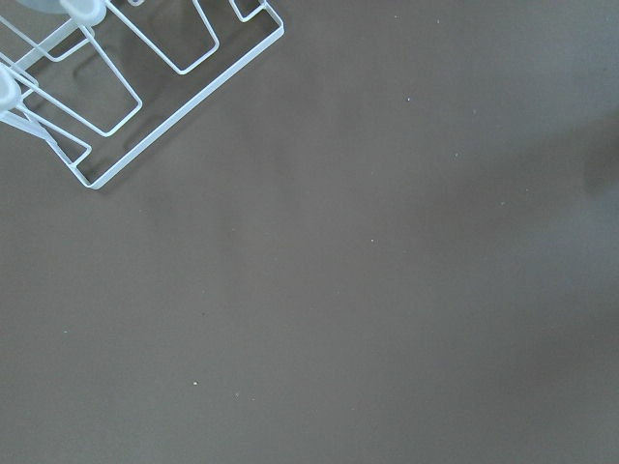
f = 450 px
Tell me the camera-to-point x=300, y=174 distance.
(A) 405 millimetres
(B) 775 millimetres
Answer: (A) 405 millimetres
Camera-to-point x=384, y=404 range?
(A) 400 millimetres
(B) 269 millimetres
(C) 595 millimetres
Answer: (A) 400 millimetres
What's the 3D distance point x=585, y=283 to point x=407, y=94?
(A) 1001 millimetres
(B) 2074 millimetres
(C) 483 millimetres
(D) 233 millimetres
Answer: (D) 233 millimetres
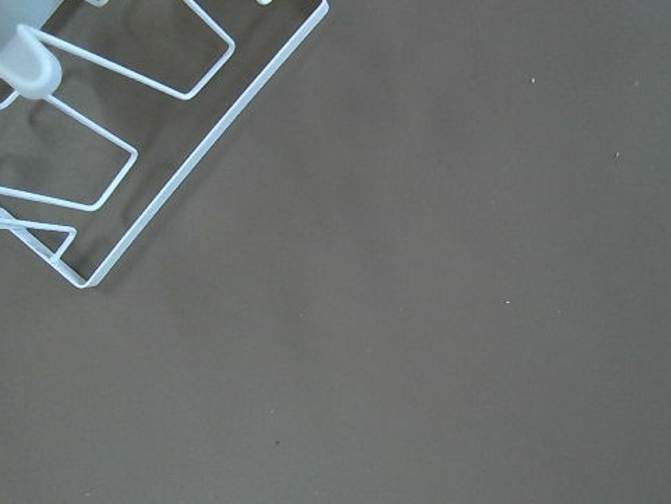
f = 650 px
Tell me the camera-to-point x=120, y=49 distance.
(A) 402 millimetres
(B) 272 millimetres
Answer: (A) 402 millimetres
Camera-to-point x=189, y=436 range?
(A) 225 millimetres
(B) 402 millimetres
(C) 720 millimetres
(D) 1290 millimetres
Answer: (B) 402 millimetres
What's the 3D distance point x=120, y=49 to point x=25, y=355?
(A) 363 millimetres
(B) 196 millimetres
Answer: (B) 196 millimetres
